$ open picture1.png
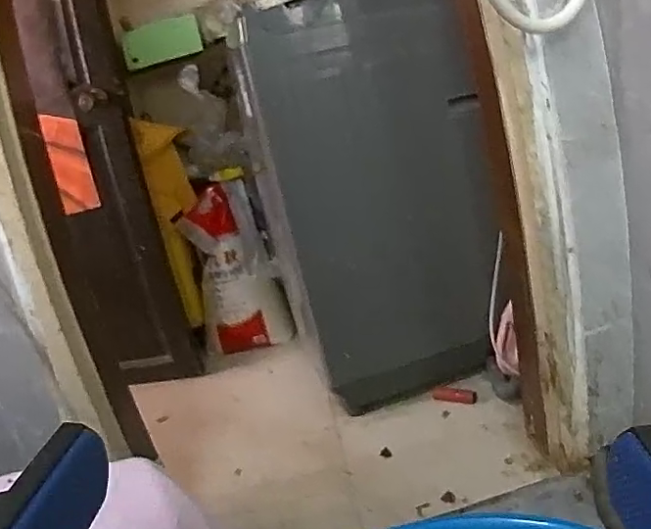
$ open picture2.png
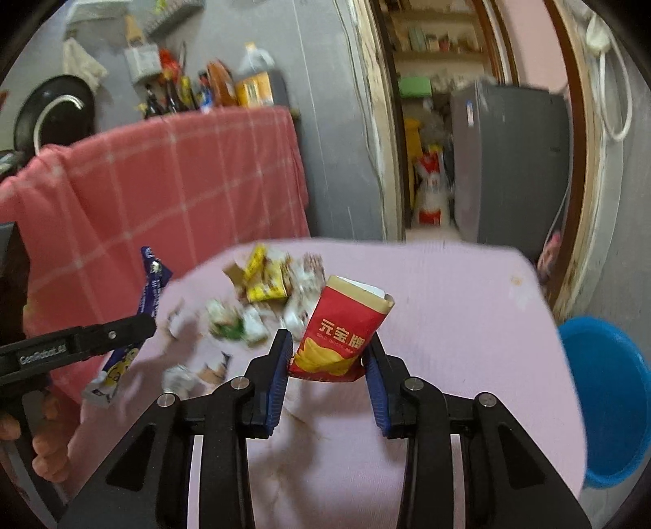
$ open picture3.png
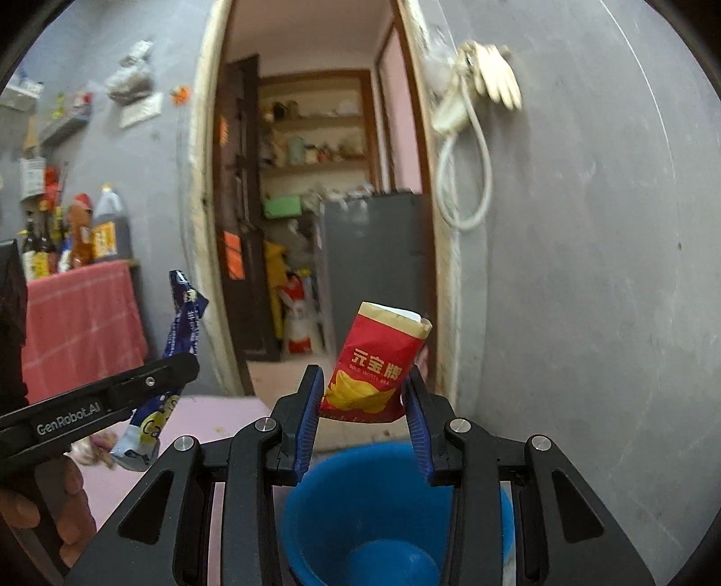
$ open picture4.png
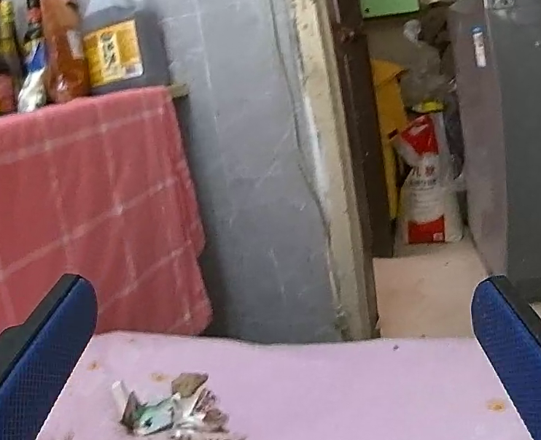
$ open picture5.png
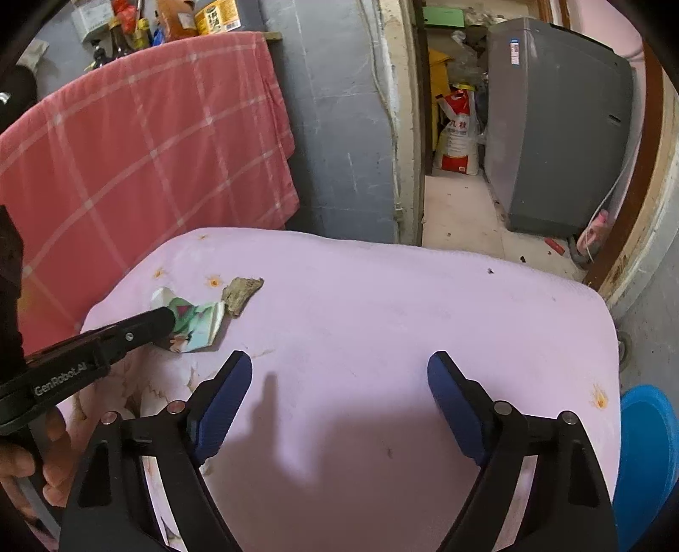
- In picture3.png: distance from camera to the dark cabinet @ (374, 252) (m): 1.126
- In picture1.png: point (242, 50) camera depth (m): 1.061
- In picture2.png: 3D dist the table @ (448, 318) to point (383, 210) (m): 0.579
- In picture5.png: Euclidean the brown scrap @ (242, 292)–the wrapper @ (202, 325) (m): 0.037
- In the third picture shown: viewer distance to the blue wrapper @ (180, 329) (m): 0.145
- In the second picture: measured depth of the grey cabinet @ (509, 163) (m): 0.745
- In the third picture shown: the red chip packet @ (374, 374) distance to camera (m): 0.091
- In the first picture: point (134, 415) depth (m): 0.946
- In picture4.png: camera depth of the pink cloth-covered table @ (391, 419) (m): 0.270
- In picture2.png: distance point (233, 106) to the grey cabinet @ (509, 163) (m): 1.030
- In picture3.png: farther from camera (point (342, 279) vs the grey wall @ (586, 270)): point (342, 279)
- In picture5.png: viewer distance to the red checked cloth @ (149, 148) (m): 0.222
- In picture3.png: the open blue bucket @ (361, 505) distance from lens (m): 0.365
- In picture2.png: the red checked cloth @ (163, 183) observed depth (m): 0.287
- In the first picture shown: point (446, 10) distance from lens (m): 1.082
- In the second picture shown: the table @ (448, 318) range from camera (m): 0.182
